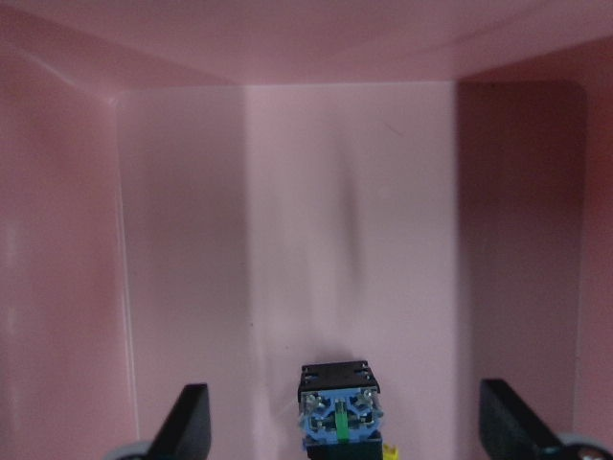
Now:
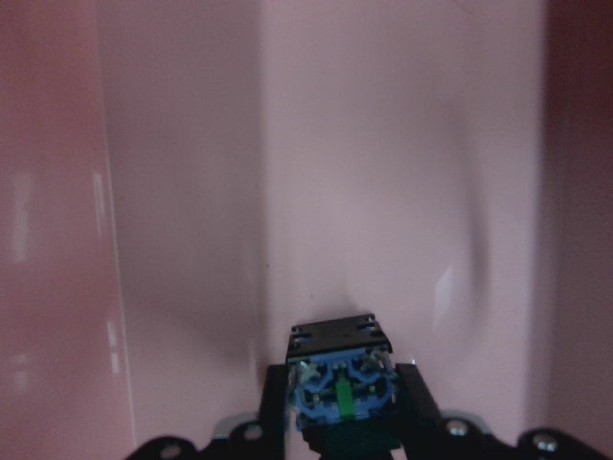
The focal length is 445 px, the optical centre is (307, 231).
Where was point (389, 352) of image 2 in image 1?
[377, 392]
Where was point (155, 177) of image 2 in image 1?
[190, 256]
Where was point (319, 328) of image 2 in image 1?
[321, 371]
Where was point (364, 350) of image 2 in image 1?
[359, 389]
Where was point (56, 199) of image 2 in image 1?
[113, 276]
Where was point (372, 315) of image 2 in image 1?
[365, 362]
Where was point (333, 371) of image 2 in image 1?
[335, 404]
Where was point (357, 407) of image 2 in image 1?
[351, 433]
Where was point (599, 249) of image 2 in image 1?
[529, 305]
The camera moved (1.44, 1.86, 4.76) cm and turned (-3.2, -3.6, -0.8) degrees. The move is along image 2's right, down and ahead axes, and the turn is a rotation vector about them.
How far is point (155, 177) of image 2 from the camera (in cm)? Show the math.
Same point in image 1: (190, 256)
Lens distortion: small
With the camera's turn undone = (190, 256) rotated by (3.2, 3.6, 0.8) degrees = (219, 230)
Disparity in x = 219 - 155 = 64 px
Pixels from centre = 219 - 307 = -88 px
Depth = (focal length * move right - pixels from centre * move ahead) / disparity = (445 * 1.44 - (-88) * 4.76) / 64 = (640.8 - (-418.88)) / 64 = 1059.68 / 64 = 16.6 cm
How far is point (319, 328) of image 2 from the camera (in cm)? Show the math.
Same point in image 1: (321, 371)
Lens distortion: small
With the camera's turn undone = (321, 371) rotated by (3.2, 3.6, 0.8) degrees = (347, 345)
Disparity in x = 347 - 319 = 28 px
Pixels from centre = 347 - 307 = 40 px
Depth = (focal length * move right - pixels from centre * move ahead) / disparity = (445 * 1.44 - 40 * 4.76) / 28 = (640.8 - 190.4) / 28 = 450.4 / 28 = 16.1 cm
